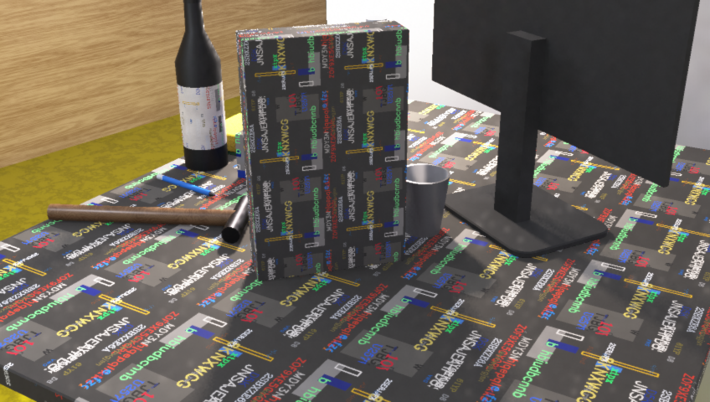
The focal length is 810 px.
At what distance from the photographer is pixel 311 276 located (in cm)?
106.3

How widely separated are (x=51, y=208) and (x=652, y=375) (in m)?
0.866

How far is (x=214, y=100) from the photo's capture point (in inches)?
53.34

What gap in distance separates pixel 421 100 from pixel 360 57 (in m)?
0.796

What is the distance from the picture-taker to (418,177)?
1186 millimetres

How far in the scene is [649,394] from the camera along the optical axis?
837mm

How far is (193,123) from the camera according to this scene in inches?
53.56

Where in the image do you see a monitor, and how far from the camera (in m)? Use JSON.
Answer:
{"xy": [567, 93], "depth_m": 1.065}

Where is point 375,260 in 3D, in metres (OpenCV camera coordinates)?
(0.028, 0.080, 1.088)

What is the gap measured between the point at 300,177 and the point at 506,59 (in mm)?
347

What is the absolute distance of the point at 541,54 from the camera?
1.084m

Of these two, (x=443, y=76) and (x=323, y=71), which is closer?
(x=323, y=71)

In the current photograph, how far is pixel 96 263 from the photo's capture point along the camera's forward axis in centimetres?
110.1

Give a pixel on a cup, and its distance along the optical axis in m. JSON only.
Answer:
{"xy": [425, 198], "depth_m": 1.128}

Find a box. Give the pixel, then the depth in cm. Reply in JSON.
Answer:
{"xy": [325, 145], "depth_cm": 100.0}

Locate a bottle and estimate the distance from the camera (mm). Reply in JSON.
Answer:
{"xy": [200, 95], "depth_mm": 1340}

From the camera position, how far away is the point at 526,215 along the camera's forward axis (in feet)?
3.884

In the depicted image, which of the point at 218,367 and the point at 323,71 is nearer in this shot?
the point at 218,367

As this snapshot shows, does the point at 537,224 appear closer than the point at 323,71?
No

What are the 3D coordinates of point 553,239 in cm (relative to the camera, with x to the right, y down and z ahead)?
(28.0, 5.4, 113.4)

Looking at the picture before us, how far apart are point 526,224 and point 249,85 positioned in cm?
47.3
